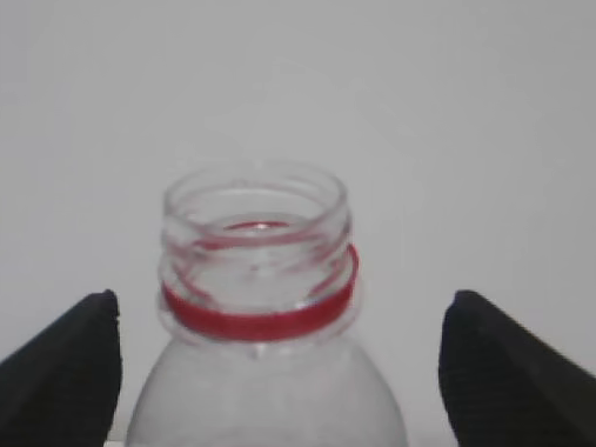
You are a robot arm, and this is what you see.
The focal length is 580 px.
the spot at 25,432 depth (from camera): 0.076 metres
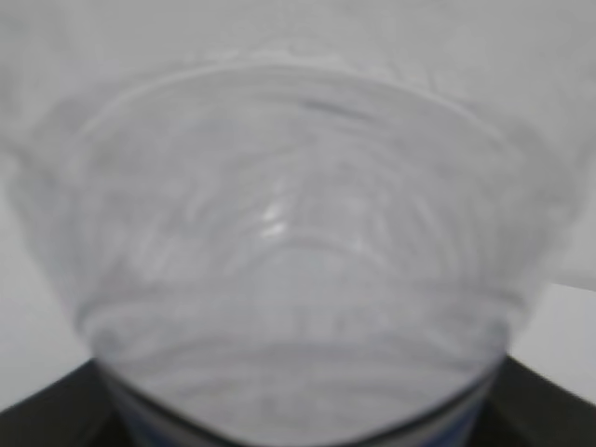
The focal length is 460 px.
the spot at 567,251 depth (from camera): 0.345 metres
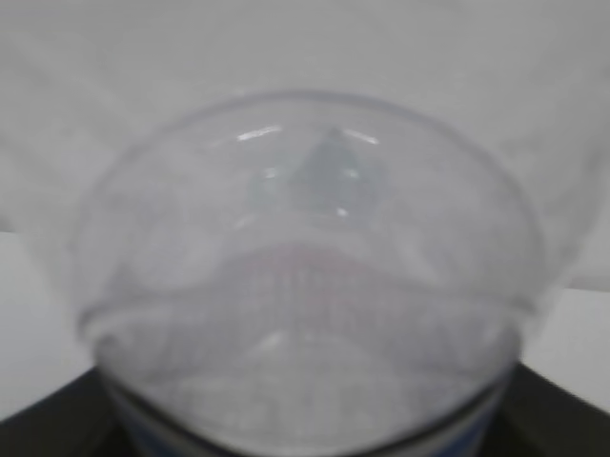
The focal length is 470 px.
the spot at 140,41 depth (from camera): 0.294 metres
